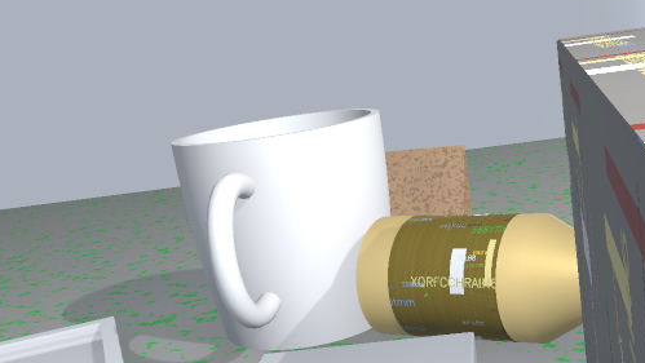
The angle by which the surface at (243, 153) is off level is 89 degrees.
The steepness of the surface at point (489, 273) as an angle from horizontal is 69 degrees.
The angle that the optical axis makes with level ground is 9 degrees.
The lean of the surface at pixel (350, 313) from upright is 9 degrees.
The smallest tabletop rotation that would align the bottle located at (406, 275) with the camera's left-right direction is 35 degrees.
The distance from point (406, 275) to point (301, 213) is 5.1 cm.
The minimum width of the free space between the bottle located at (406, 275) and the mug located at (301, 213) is 0.7 cm.
